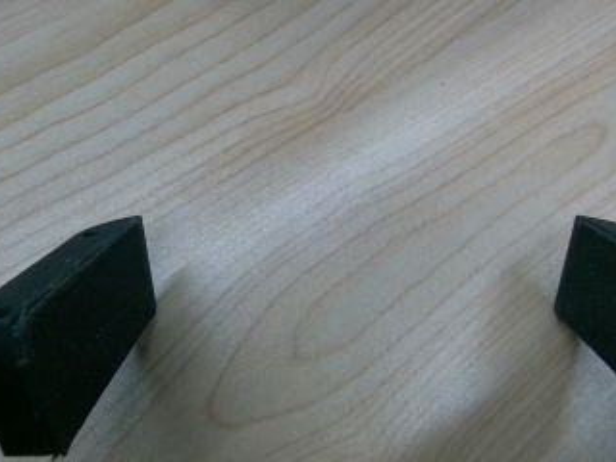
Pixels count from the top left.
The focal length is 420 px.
What's the depth to pixel column 214, row 247? Answer in centimetres. Reply in plain English.
Answer: Around 10.2 cm.
What's the depth to pixel column 514, row 212? Answer in centimetres. Reply in plain English.
Answer: Around 10.4 cm.
What's the depth to pixel column 599, row 387? Answer in centimetres. Reply in plain English.
Answer: Around 8.7 cm.
What's the depth to pixel column 432, row 66? Answer in centimetres. Reply in plain English.
Answer: Around 12.4 cm.
